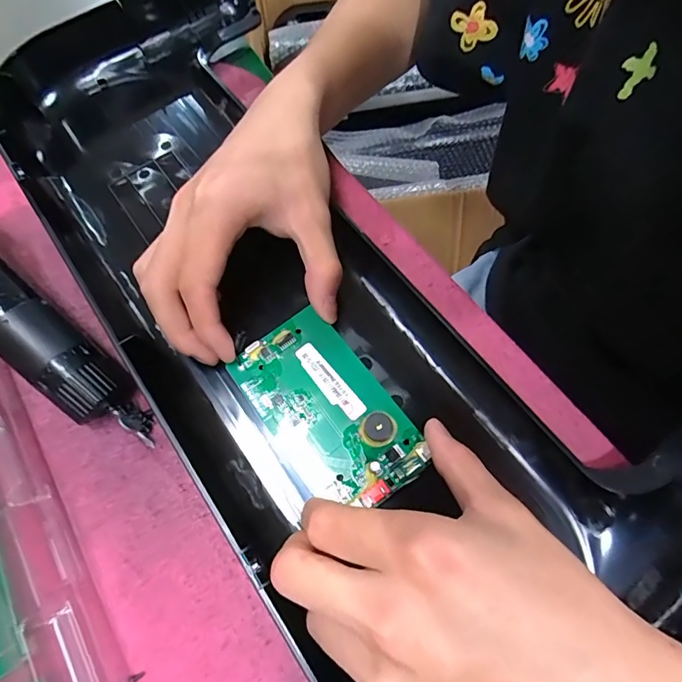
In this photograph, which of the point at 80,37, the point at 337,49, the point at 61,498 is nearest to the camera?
the point at 61,498

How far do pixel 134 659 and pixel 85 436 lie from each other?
0.111 meters

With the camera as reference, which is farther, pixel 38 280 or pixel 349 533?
pixel 38 280

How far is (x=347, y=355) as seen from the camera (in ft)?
0.809

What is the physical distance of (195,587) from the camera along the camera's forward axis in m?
0.215

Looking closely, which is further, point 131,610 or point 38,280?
point 38,280

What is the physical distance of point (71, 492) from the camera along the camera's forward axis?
0.766ft

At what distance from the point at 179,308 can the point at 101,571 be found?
0.433 feet

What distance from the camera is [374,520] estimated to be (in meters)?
0.161

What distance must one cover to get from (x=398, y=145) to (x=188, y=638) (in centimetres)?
80.3

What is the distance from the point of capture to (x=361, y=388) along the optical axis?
0.782 ft

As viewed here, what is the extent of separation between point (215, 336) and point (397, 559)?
0.139 meters

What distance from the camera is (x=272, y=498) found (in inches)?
8.84

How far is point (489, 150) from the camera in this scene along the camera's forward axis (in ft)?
2.807

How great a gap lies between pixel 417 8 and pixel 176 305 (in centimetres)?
28.2

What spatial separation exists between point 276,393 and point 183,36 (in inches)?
11.81

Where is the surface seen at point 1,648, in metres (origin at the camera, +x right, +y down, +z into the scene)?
(-0.148, 0.134, 0.198)

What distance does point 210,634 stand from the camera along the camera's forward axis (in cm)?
20.6

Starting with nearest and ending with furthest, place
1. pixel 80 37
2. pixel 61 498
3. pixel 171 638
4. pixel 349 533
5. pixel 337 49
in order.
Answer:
pixel 349 533, pixel 171 638, pixel 61 498, pixel 337 49, pixel 80 37

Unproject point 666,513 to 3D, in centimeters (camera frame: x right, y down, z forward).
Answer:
(14.8, 7.9, 20.7)

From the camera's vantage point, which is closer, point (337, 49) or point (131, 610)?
point (131, 610)

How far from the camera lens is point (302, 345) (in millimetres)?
249

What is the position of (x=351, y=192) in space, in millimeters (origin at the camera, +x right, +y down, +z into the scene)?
(7, -98, 299)
